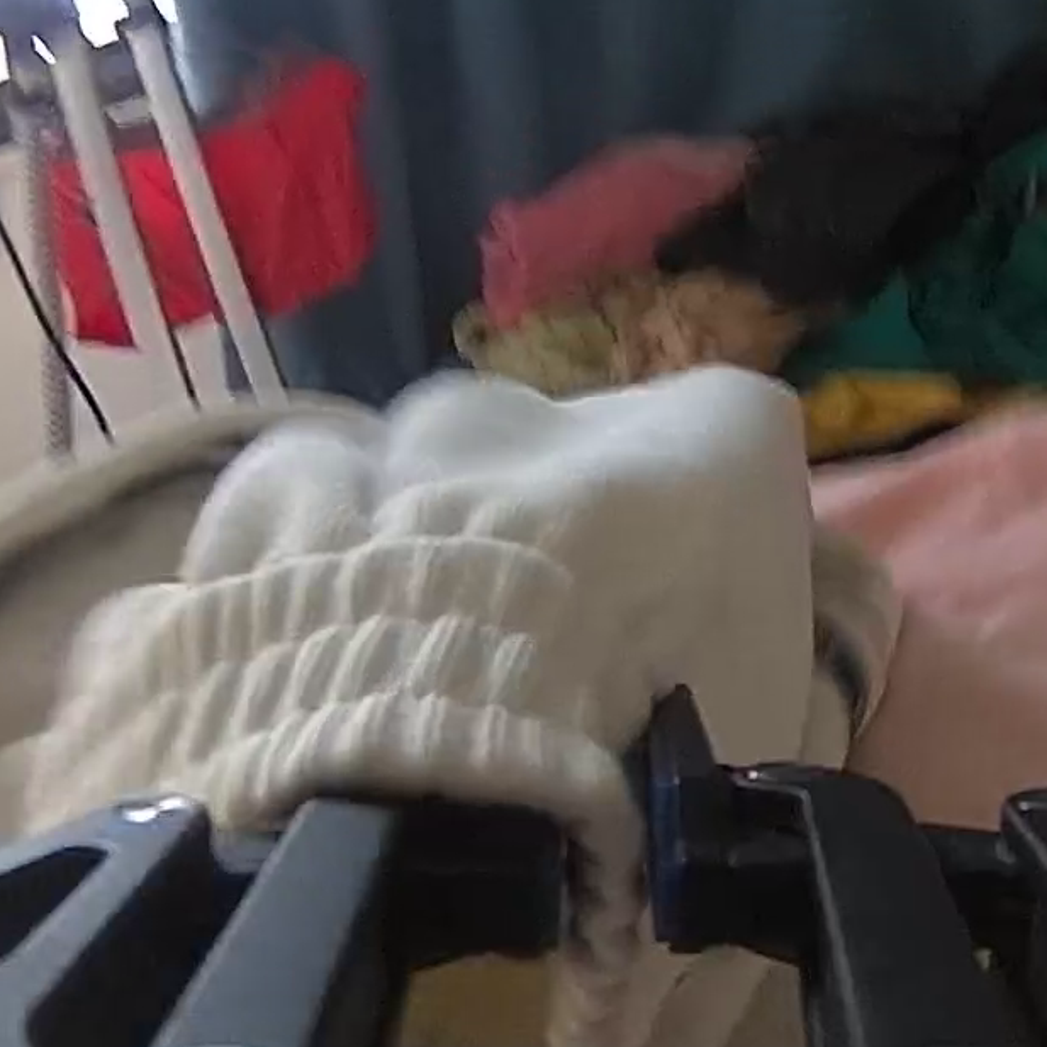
Question: Relative to the garment steamer stand @ 34,12, is the red bag @ 289,173 on the left or the right in the image?
Answer: Right

Question: With respect to the pink garment @ 599,226, is the red bag @ 289,173 on the right or the left as seen in the photo?
Answer: Left

Question: In the wrist camera image, which vertical direction is the garment steamer stand @ 34,12 from the pink garment @ 599,226? Reply with down or up.
Answer: Up

